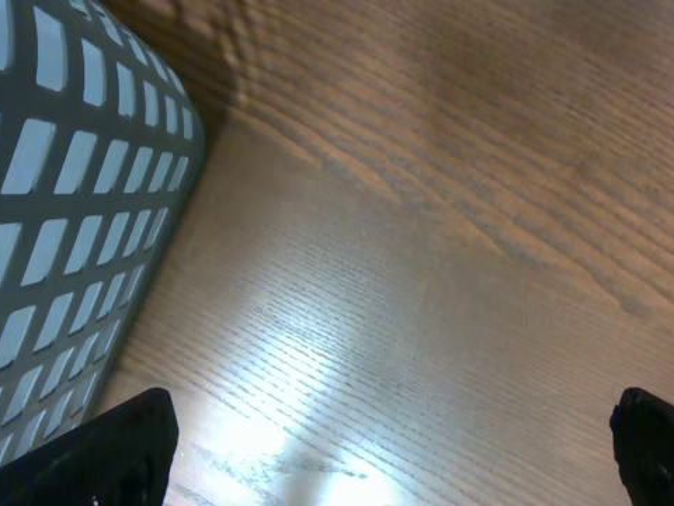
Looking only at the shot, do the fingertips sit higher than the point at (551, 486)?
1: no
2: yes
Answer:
2
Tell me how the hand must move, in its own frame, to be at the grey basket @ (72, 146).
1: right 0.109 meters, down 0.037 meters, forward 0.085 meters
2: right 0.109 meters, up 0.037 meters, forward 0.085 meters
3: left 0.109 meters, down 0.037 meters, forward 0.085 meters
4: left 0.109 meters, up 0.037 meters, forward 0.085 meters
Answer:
4
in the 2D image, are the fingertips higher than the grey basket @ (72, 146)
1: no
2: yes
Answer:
1
